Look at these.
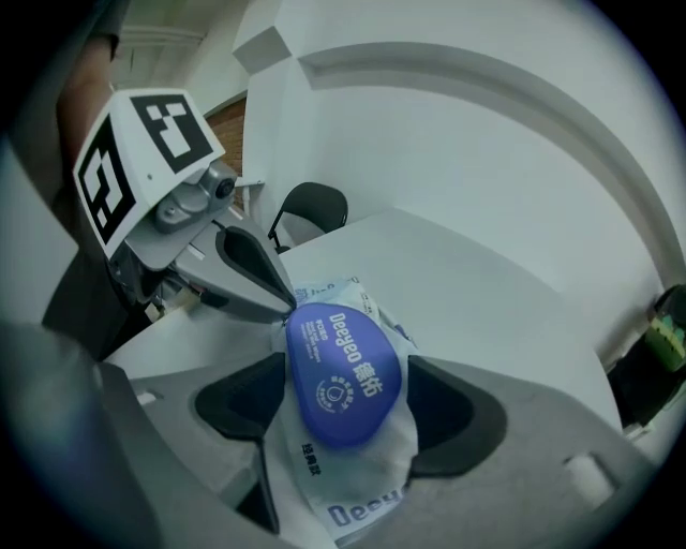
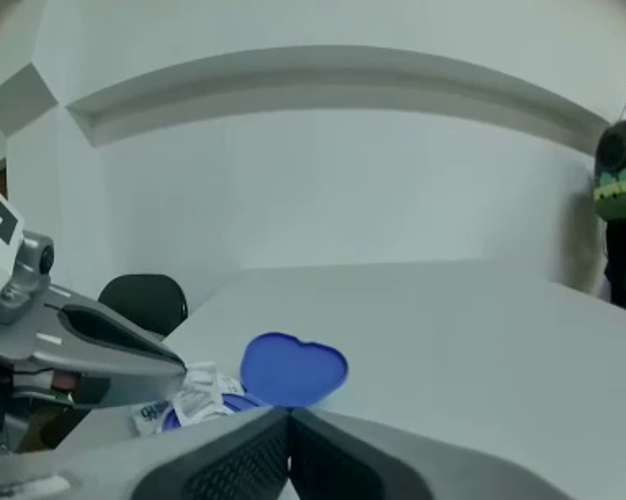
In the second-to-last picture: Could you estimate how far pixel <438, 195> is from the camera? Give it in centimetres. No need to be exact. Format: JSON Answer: {"estimate_cm": 60}
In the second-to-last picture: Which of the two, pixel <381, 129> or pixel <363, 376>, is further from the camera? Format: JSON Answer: {"estimate": "pixel <381, 129>"}
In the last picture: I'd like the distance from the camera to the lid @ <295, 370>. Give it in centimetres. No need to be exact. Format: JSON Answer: {"estimate_cm": 21}
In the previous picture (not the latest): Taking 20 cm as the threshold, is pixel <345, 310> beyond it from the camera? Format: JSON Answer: {"estimate": false}
